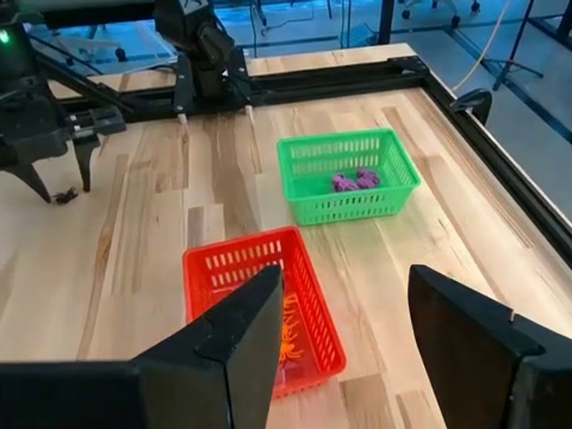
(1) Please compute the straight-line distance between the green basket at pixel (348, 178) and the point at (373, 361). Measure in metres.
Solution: 0.248
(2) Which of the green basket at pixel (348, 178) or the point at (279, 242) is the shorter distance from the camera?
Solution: point at (279, 242)
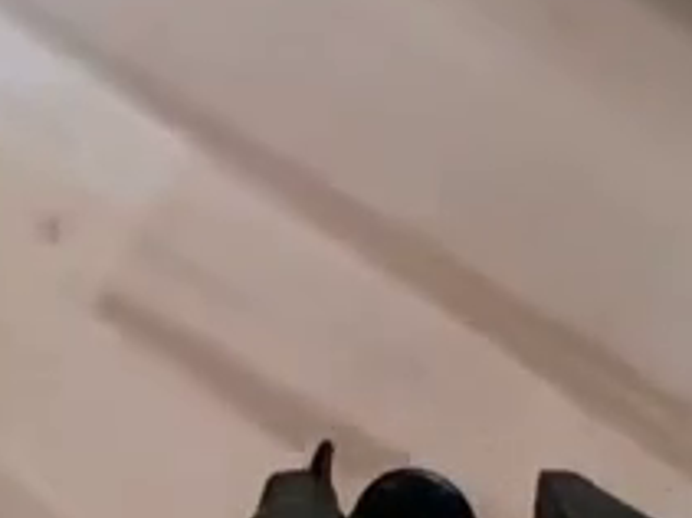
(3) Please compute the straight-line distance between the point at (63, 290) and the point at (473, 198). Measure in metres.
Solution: 0.091
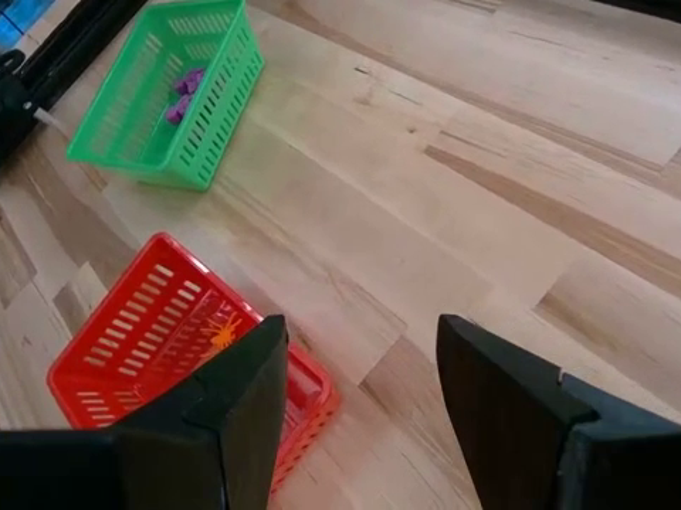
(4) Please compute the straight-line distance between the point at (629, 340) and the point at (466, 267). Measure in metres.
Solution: 0.083
